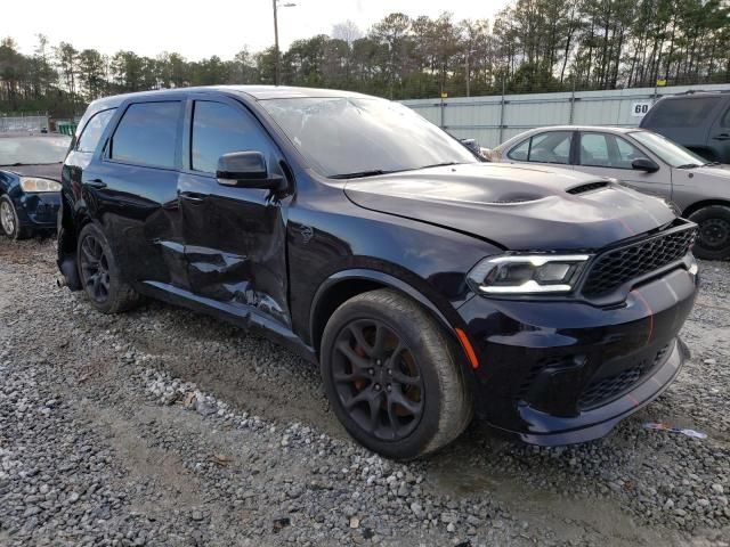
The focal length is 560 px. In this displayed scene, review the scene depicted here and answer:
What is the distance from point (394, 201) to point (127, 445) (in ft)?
6.11

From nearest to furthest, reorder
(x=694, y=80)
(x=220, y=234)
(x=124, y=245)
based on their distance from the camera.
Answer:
(x=220, y=234) → (x=124, y=245) → (x=694, y=80)

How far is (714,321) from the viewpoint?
442 cm

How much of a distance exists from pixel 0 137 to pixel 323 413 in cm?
893

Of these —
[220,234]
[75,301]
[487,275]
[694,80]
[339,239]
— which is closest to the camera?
[487,275]

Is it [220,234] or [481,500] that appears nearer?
[481,500]

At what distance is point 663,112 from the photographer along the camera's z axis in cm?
831

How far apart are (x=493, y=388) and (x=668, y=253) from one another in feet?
3.66

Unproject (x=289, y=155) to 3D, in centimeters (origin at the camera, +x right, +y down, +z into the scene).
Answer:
(-41, -63, 299)

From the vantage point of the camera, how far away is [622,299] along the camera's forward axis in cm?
223

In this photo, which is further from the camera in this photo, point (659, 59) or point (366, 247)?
point (659, 59)

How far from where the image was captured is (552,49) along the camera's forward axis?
5200 cm

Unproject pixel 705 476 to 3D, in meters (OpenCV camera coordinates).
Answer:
(1.52, 0.91, 2.49)

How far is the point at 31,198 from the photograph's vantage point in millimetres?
7867

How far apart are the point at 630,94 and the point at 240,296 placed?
21.5 m

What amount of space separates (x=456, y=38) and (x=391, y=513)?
2441 inches

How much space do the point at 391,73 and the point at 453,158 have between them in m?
61.0

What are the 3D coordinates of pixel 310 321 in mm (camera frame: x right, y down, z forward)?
(-282, 252, 2893)

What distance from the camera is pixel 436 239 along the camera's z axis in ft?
7.65

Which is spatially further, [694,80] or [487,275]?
[694,80]

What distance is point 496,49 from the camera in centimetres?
5406

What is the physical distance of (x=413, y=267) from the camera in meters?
2.36

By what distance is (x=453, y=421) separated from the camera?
93.4 inches
